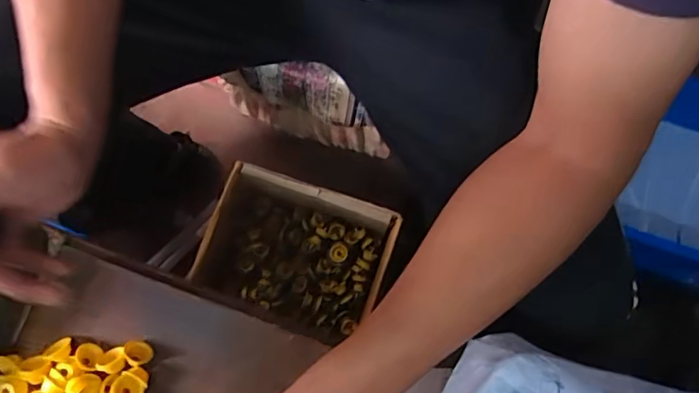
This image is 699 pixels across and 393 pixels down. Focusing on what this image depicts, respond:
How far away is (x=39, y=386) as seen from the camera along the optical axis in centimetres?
43.5

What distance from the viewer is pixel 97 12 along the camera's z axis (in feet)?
1.27

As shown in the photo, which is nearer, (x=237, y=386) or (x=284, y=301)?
(x=237, y=386)

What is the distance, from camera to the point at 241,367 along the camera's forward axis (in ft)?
1.49

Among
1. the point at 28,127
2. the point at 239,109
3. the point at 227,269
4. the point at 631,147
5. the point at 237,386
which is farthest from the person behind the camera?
the point at 239,109

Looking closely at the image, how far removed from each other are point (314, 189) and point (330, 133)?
15.5 cm

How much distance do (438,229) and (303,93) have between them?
1.154ft

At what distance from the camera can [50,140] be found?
0.33 meters

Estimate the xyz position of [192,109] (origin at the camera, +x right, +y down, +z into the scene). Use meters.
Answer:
(-0.268, -0.148, 0.896)

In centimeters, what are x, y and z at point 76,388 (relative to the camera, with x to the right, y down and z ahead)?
(-21.8, 15.4, 42.0)

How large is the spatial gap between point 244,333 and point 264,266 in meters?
0.32

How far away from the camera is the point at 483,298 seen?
32.6 cm

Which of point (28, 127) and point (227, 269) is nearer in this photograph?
point (28, 127)

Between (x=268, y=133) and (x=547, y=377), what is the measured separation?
0.71 metres

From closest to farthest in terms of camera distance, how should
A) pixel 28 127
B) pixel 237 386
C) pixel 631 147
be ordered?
pixel 631 147
pixel 28 127
pixel 237 386

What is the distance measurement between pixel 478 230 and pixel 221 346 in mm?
256

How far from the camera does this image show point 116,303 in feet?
1.53

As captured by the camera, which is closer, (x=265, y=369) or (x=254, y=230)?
(x=265, y=369)

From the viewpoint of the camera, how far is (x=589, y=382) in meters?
0.33

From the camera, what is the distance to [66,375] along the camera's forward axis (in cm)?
43.4

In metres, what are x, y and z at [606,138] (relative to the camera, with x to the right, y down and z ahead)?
(0.153, -0.034, 0.312)

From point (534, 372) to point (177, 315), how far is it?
11.90 inches

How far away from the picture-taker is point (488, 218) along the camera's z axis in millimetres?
334
